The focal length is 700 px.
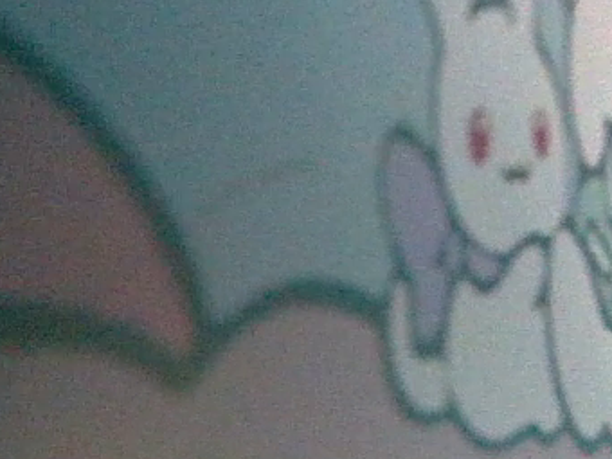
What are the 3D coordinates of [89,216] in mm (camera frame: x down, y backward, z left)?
(-1, -38, 12)

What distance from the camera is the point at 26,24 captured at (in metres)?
0.037

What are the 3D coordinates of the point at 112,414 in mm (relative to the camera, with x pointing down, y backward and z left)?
(10, -37, 11)

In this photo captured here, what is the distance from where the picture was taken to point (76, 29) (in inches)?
1.51

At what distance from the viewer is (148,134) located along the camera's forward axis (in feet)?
0.134

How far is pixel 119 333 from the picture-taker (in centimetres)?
3.8

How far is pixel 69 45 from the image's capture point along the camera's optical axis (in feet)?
0.125

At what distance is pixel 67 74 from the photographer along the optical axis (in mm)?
38

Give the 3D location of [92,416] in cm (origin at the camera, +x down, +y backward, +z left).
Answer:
(1.0, -3.6, 1.2)

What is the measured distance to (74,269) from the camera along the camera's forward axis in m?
0.037

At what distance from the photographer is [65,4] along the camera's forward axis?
3.8 centimetres

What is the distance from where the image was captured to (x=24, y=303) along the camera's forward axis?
0.035m
